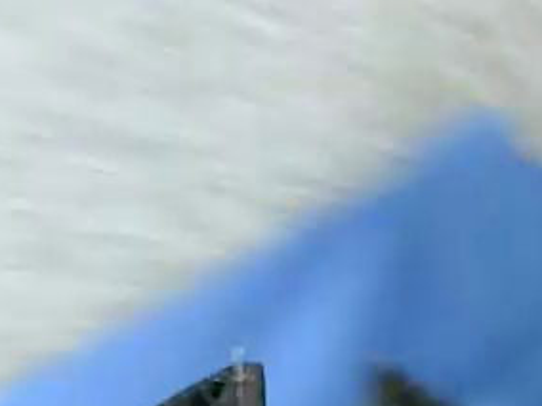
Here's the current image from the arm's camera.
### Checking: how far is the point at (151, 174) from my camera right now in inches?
9.8 in.

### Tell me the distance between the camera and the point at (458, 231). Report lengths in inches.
9.7 in.

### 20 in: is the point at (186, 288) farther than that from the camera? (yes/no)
No.

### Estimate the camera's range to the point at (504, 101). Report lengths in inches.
10.0 in.

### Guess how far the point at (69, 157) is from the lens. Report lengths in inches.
9.8 in.

